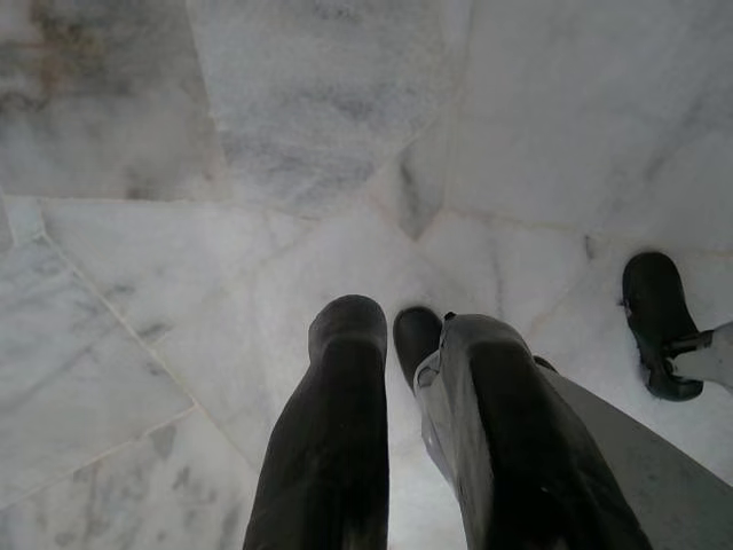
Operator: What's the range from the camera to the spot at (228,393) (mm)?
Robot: 642
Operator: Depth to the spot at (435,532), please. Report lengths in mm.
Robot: 646
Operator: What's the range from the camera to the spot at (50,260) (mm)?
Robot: 640
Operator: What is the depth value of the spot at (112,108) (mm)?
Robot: 613
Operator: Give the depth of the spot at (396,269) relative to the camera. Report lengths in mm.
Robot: 618
